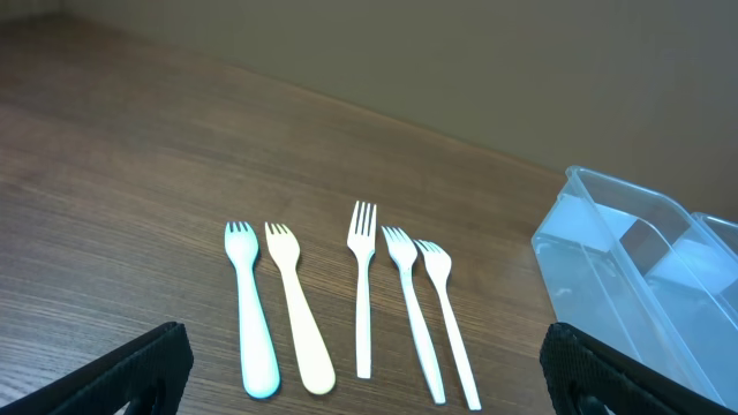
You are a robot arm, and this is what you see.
Tell me: the point at x=92, y=138 or the point at x=555, y=158, which is nearer the camera? Answer in a sentence.
Answer:
Pretty sure it's the point at x=92, y=138.
Tell me: the point at x=236, y=239 or the point at x=137, y=321, which is nearer the camera? Answer in a sentence.
Answer:
Pretty sure it's the point at x=137, y=321.
Tell me: the point at x=547, y=295 or the point at x=495, y=201, which is nearer the camera? Answer in a sentence.
Answer:
Pretty sure it's the point at x=547, y=295.
Distance of the point at x=246, y=179 from the lens in millimetres? Answer in a sentence.
Answer:
I'd estimate 386 mm.
